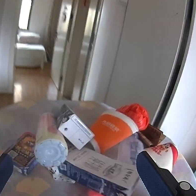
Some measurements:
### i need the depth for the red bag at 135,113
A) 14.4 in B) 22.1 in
A)

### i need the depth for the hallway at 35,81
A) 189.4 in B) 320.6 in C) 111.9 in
C)

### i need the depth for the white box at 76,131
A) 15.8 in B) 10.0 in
B)

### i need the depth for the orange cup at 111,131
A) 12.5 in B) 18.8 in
A)

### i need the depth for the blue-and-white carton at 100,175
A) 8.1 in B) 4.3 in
A)

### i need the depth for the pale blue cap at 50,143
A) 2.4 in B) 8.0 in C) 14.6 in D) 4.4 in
B)

